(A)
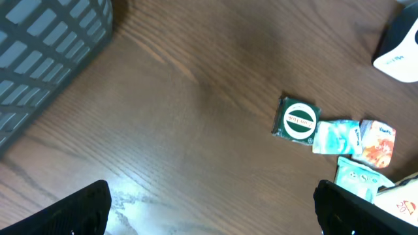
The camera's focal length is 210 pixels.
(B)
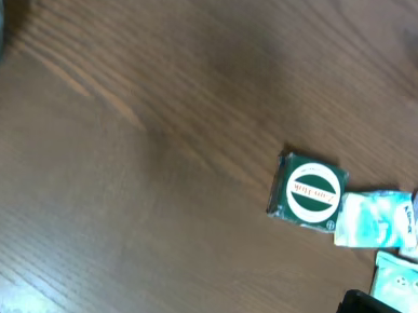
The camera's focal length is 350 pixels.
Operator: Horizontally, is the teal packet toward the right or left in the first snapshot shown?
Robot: Right.
